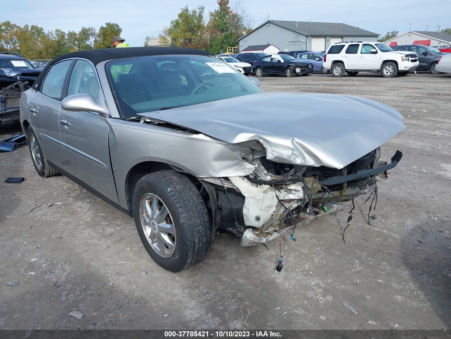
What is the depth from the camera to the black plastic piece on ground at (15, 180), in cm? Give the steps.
Edge pixels: (5, 180), (24, 180)
Real span parallel to the image plane ≈ 28.7 cm
Apparent span = 24 - 5 = 19 px
Focal length ≈ 350 px
Distance = focal length · real span / apparent span = 350 · 28.7 / 19 = 528.7 cm
